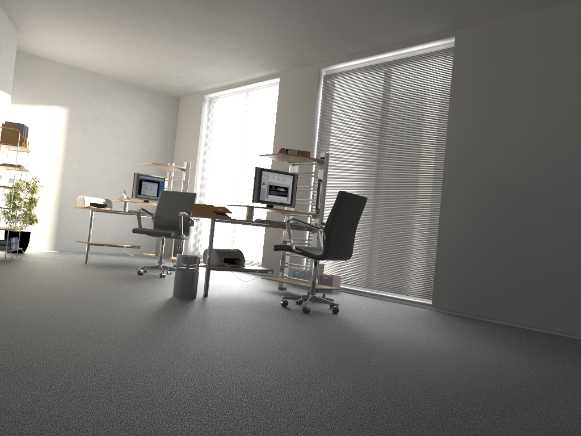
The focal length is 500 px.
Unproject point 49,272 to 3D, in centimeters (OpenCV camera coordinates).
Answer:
(-254, 57, 532)

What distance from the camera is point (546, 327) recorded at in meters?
4.47

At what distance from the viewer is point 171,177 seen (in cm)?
783

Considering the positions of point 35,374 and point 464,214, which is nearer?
point 35,374

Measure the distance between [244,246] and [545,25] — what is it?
5.02m

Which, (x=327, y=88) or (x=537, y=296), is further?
(x=327, y=88)

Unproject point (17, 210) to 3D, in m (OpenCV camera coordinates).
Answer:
(-4.14, -0.11, 7.64)

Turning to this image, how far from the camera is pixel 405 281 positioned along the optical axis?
18.5 feet

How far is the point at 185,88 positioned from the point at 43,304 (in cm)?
598

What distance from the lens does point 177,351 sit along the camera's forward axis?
2.56 meters

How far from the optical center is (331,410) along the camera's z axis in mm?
1895

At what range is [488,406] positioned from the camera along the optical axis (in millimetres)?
2140

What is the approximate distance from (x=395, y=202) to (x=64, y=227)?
5377 millimetres

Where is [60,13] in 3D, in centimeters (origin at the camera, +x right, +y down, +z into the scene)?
(-274, -243, 600)

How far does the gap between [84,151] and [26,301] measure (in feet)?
17.3

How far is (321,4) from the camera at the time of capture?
511 cm

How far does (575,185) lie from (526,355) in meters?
1.85

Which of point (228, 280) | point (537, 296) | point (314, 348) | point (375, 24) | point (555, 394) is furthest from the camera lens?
point (228, 280)

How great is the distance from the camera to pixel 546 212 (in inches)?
180

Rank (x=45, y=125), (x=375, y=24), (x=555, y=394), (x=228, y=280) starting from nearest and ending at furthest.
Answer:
(x=555, y=394), (x=375, y=24), (x=228, y=280), (x=45, y=125)

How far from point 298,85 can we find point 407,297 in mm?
3346

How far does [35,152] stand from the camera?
306 inches

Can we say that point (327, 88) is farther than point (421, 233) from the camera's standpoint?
Yes
